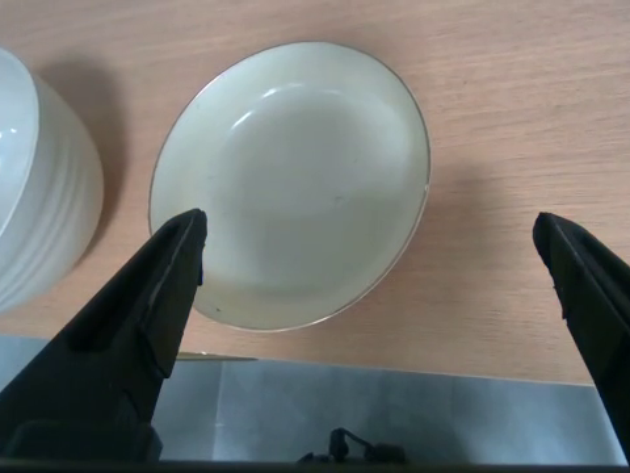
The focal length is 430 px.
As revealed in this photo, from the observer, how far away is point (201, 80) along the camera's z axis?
11.51 inches

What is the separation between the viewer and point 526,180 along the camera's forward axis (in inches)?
7.24

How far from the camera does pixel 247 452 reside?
37.94 inches

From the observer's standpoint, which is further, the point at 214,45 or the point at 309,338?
the point at 214,45

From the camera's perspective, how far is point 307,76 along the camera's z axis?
245 mm

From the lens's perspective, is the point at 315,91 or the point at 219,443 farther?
the point at 219,443

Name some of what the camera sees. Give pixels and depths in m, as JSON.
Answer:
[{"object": "shallow cream dish", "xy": [297, 184], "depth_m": 0.228}]

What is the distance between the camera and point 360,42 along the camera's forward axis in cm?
25.0

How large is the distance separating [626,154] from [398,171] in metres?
0.098

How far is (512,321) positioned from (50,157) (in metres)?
0.221

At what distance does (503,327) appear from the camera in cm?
17.0

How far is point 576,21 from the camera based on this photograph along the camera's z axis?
201mm

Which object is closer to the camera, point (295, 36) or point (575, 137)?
point (575, 137)

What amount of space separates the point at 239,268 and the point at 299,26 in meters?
0.161

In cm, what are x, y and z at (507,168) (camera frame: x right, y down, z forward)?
(8.8, -3.1, 18.9)

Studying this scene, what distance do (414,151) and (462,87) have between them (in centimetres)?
4.5

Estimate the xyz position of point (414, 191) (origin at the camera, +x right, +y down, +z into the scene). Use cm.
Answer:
(4.6, -2.1, 19.4)

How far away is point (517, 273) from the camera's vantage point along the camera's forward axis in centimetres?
17.3
